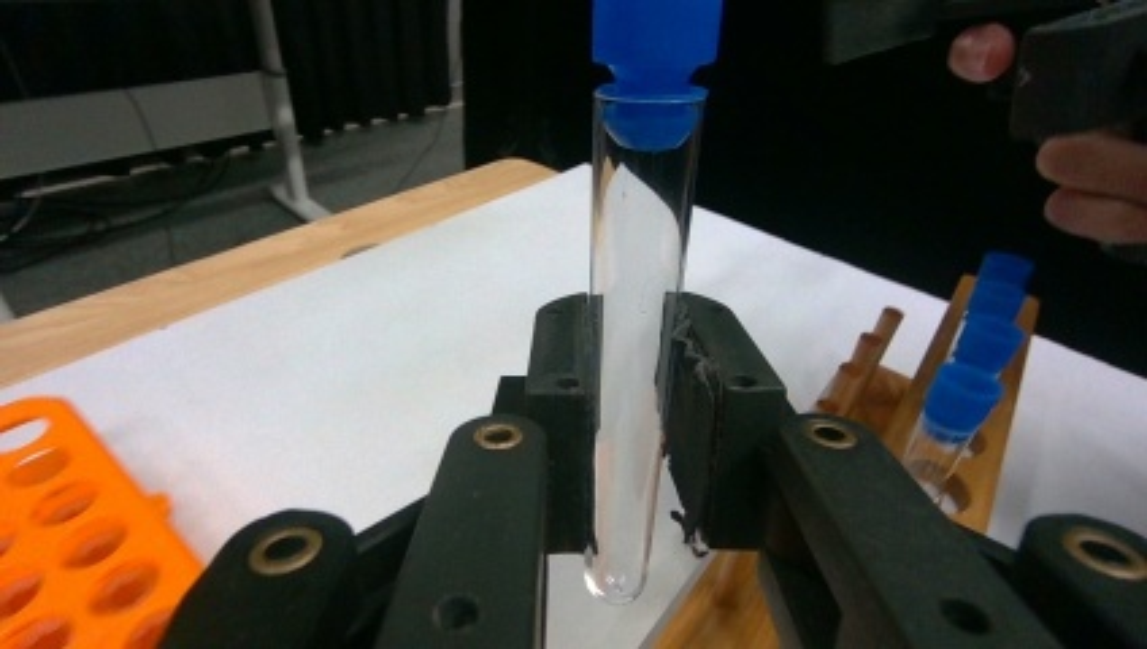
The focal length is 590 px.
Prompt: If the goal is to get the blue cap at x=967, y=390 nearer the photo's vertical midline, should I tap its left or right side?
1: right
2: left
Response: 1

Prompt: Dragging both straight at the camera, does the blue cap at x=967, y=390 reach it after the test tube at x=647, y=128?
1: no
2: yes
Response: 2

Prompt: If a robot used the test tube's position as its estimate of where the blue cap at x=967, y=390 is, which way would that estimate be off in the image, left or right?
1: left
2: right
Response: 1

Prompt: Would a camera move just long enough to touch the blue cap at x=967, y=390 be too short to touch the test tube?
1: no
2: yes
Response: 1

